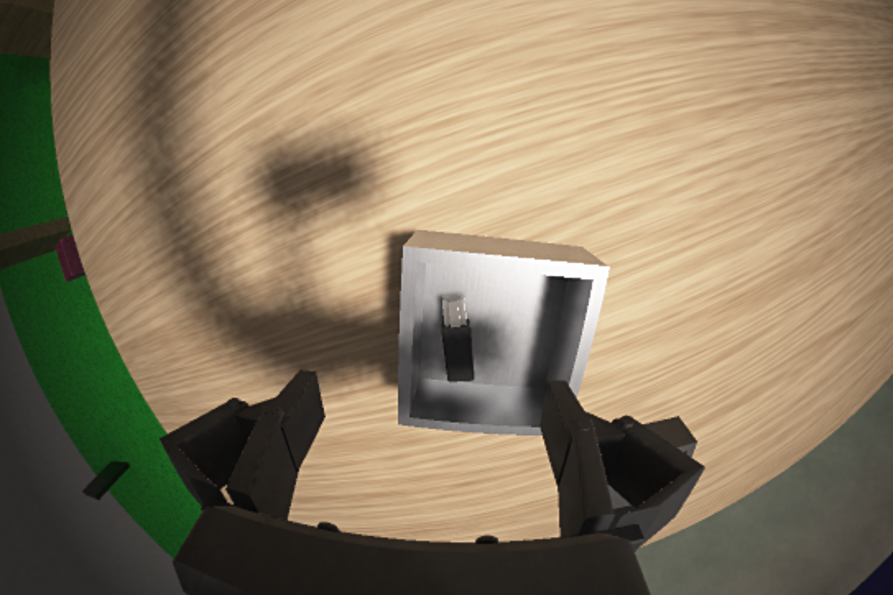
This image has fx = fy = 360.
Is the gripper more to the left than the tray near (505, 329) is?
yep

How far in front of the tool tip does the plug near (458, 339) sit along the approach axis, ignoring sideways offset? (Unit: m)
0.061

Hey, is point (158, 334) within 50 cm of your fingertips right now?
yep

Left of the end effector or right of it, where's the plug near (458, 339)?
right

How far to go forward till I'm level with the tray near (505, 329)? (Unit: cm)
7.2

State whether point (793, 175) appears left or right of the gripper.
right

